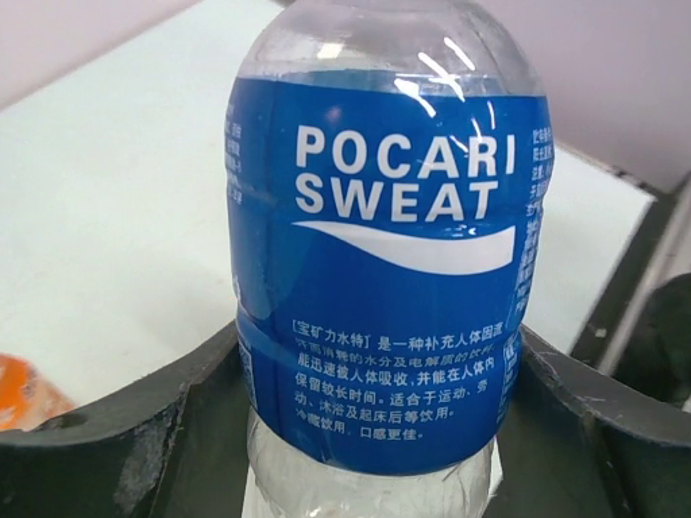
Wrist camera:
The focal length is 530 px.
Input: Checking: how far is the surface at (417, 182) from the surface at (502, 316)?
Output: Best guess: 32 millimetres.
Input: Tell me how far it is between the surface at (421, 111) and the surface at (556, 480).
Output: Close to 67 millimetres.
Input: What's the depth of the surface at (556, 480) in this frame?
Output: About 89 millimetres from the camera.
Input: Estimate, in the real 3D scene, the distance from the surface at (304, 375) to the surface at (560, 147).
Output: It comes to 671 millimetres.
Input: What's farther from the viewpoint: the surface at (560, 147) or the surface at (304, 375)?
Output: The surface at (560, 147).
Input: Give me the range from the camera to the surface at (417, 182).
Output: That's 79 millimetres.
